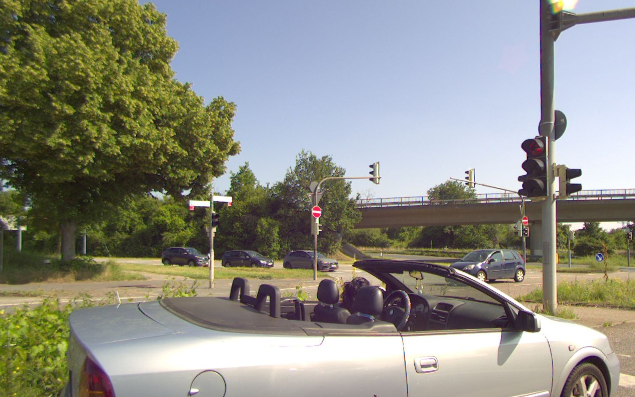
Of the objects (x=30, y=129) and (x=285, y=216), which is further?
(x=285, y=216)

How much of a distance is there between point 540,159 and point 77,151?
58.5ft

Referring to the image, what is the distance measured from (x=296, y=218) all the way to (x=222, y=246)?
8.84 meters

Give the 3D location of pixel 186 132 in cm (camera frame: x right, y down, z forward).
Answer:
(-570, -274, 1993)

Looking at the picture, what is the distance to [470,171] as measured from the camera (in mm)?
29914

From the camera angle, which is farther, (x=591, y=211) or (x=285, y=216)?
(x=591, y=211)

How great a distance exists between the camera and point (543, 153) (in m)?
8.62

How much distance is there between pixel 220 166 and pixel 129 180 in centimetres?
470

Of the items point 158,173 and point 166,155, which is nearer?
point 166,155

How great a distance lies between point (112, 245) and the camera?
57638mm

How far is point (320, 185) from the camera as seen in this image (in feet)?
162

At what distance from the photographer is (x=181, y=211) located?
181ft

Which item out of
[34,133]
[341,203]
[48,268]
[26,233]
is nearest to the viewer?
[34,133]

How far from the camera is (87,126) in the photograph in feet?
54.5

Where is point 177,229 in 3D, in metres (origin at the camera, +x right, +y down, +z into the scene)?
(-16.85, 3.62, 54.62)

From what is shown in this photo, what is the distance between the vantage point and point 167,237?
173 ft

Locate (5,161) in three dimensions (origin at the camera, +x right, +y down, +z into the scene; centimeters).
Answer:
(-1441, -158, 2136)

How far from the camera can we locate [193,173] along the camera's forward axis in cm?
2021

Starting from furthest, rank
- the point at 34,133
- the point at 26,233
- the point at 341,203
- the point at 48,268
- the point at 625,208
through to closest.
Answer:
the point at 26,233, the point at 625,208, the point at 341,203, the point at 48,268, the point at 34,133

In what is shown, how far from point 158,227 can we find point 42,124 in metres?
40.5

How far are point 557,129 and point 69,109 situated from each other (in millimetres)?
16218

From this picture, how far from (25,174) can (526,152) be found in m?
22.1

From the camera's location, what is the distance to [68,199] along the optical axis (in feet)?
69.5
